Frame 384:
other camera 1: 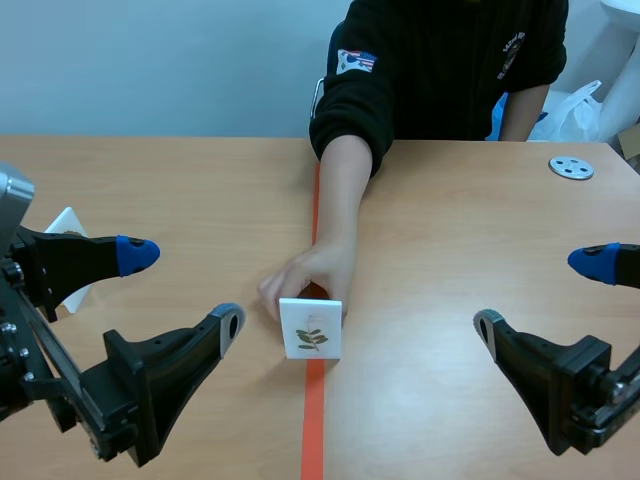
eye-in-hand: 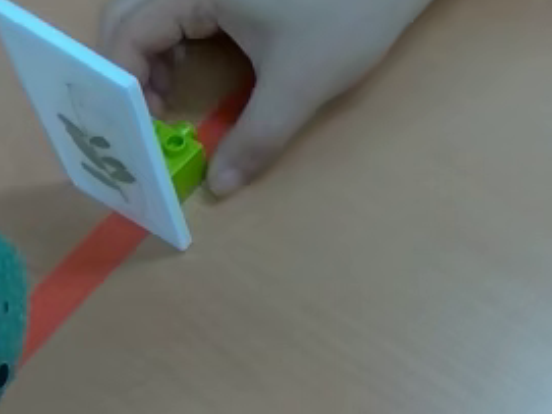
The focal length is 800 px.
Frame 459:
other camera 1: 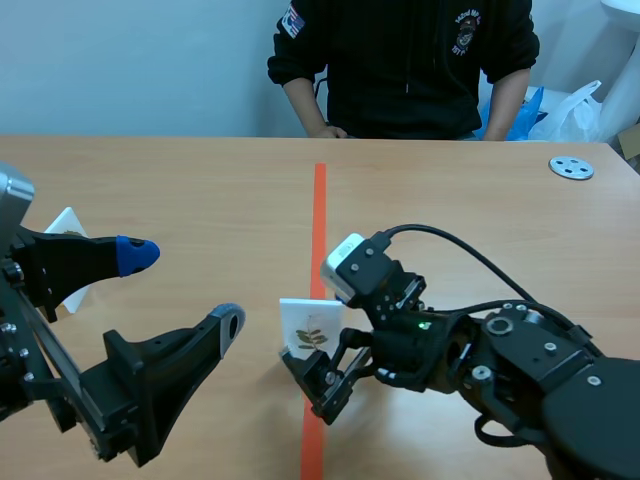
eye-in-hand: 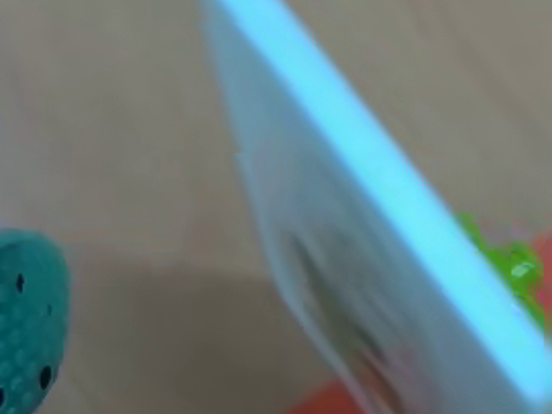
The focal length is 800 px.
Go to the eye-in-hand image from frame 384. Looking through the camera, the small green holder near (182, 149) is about 350 mm away.
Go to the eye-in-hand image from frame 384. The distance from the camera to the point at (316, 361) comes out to 316 mm.
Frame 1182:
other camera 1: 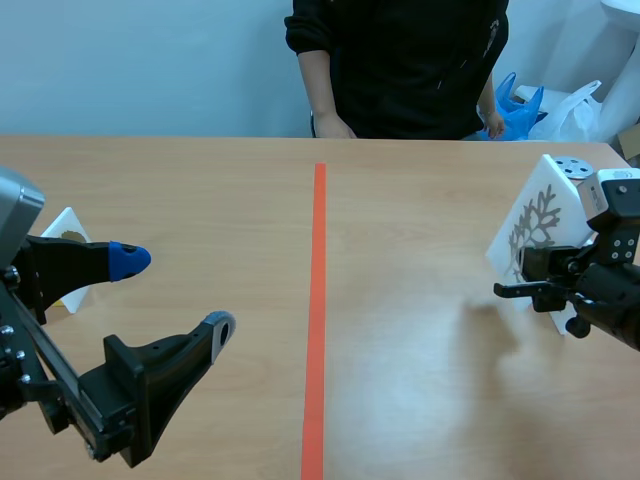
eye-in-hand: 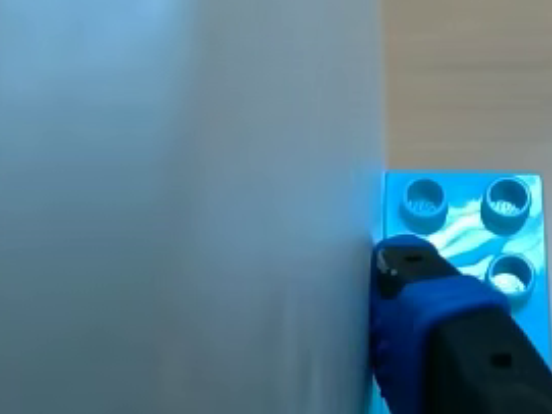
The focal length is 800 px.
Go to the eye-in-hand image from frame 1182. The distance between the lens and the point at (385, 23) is 281 mm.
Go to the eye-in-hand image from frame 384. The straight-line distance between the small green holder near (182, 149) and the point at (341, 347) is 107 mm.
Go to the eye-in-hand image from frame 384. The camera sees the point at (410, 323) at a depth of 320 mm.
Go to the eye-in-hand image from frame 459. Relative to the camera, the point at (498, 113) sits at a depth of 198 mm.
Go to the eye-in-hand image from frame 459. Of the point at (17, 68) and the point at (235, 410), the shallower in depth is the point at (235, 410).
